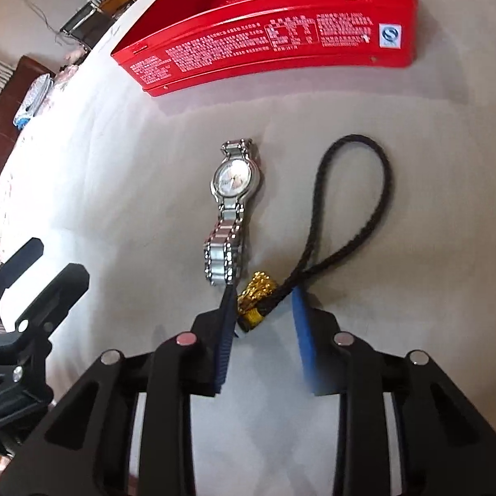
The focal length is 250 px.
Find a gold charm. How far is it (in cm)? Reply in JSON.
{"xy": [261, 285], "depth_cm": 13.1}
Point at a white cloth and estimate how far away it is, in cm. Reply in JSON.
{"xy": [475, 272], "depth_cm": 10.0}
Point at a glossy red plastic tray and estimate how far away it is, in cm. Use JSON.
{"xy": [224, 20], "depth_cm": 13.0}
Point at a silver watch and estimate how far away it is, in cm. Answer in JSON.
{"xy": [236, 179], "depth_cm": 15.1}
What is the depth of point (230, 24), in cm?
13.3
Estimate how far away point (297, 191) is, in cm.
14.3
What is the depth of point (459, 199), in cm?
11.2
